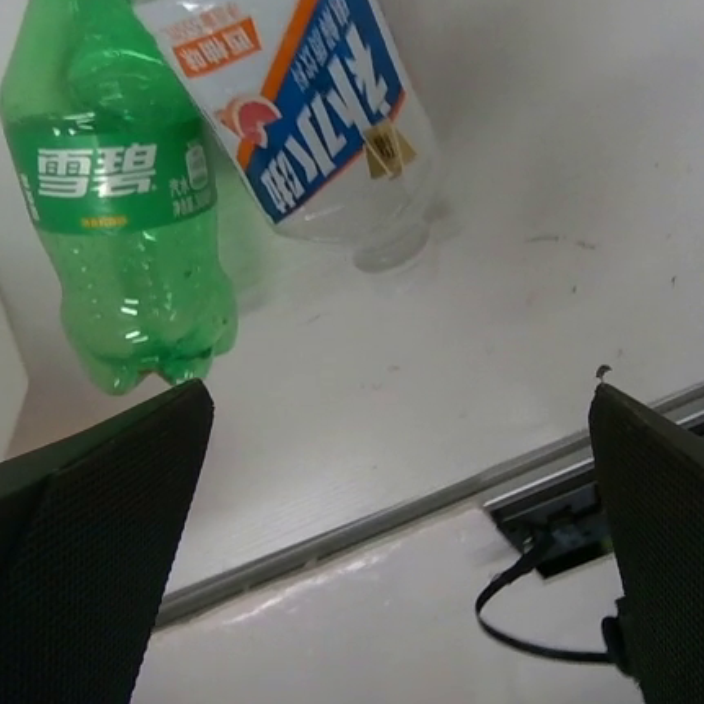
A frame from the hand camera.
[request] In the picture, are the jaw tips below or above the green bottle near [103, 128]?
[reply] below
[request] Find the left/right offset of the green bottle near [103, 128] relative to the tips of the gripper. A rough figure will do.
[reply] 9 cm to the left
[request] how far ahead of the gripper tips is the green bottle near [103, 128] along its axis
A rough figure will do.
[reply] 8 cm
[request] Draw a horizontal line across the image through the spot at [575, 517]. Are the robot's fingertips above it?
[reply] yes
